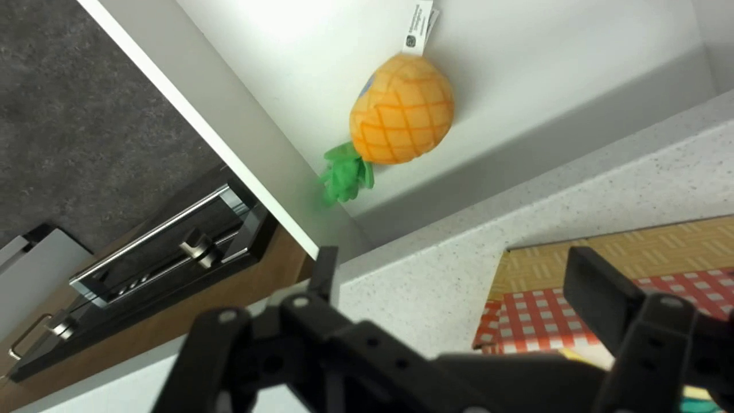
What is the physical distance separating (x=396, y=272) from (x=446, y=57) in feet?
0.661

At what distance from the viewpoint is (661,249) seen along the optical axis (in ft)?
0.805

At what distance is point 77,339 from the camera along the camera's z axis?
672 millimetres

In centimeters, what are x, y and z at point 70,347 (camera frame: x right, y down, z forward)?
(-48.1, 22.6, 67.9)

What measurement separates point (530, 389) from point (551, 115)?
36.5 cm

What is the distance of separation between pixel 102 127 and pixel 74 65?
19.0 centimetres

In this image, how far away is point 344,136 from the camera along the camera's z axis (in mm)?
432

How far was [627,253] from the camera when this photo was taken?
0.822 feet

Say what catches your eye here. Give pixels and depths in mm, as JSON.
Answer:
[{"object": "plush pineapple", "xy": [397, 117], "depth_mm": 313}]

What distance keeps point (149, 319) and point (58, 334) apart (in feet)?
0.886

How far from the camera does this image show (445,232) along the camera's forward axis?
30.7 centimetres

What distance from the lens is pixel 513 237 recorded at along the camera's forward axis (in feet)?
0.946

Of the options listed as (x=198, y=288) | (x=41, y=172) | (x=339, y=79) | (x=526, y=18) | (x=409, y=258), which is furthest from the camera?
(x=41, y=172)

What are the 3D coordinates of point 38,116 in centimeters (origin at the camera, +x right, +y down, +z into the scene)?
(-103.1, -28.4, 131.5)

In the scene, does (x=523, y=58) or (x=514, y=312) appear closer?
(x=514, y=312)

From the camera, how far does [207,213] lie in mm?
686

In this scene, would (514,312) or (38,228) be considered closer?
(514,312)

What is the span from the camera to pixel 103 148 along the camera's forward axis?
134.8cm
